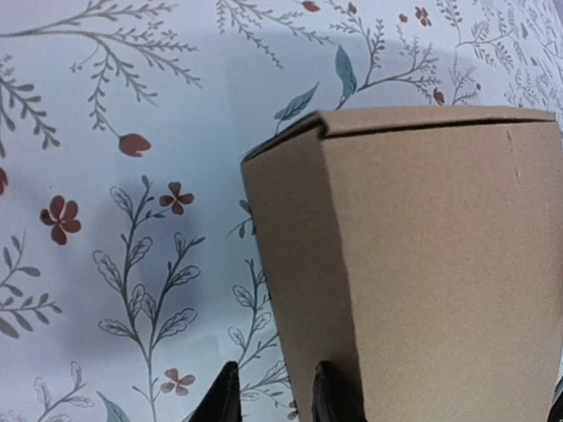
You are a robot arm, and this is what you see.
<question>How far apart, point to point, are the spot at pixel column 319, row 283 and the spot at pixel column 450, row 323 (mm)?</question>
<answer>45 millimeters</answer>
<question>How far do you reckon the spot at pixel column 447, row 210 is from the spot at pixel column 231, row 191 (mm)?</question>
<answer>79 millimeters</answer>
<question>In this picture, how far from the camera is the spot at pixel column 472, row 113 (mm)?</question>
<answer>95 millimeters</answer>
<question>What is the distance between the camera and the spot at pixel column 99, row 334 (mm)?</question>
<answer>103 millimeters</answer>
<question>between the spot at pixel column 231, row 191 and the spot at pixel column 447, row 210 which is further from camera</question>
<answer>the spot at pixel column 231, row 191</answer>
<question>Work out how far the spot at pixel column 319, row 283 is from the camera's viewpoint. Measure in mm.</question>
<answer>87 millimeters</answer>
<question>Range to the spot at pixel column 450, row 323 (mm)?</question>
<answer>87 millimeters</answer>
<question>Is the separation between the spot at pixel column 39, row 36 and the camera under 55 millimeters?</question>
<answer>no</answer>
